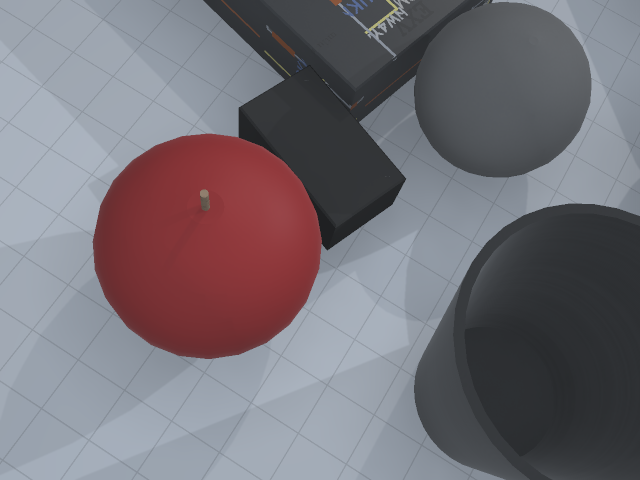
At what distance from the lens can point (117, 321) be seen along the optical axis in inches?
10.54

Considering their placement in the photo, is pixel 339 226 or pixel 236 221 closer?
pixel 236 221

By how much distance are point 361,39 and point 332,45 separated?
1.2 centimetres

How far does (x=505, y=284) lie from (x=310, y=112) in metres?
0.100

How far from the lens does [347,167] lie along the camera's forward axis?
0.269 meters

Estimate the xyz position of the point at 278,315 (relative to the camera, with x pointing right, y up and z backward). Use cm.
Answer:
(-1.3, -2.4, -22.5)

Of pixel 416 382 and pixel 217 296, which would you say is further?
pixel 416 382

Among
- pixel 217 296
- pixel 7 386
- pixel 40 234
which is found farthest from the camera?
pixel 40 234

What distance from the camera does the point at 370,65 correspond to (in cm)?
27.4

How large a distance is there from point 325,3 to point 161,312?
0.144 m

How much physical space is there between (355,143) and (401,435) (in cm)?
11.2

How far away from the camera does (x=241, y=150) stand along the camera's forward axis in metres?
0.226

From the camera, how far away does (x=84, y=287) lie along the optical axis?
271 mm

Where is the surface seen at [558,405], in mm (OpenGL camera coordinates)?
(91, -63, -268)

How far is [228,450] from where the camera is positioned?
257mm

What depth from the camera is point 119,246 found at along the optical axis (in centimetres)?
21.4

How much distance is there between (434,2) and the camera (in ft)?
0.945

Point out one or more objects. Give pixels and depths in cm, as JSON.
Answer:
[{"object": "box", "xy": [323, 152], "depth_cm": 27.0}]
